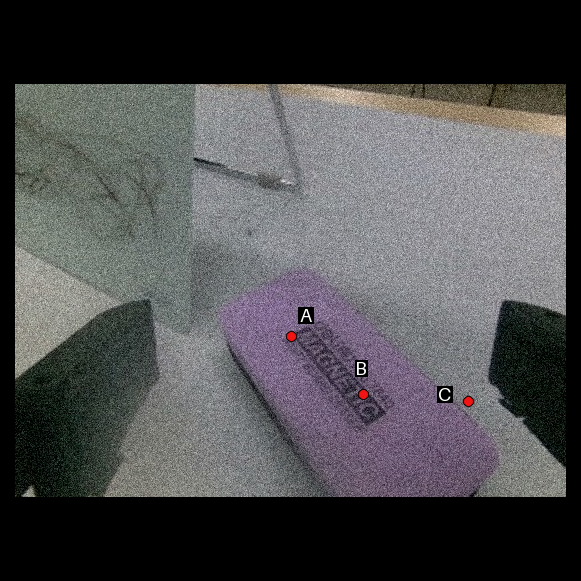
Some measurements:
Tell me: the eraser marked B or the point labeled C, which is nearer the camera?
the eraser marked B
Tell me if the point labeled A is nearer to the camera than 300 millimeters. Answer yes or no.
yes
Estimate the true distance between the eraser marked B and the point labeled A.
around 36 millimeters
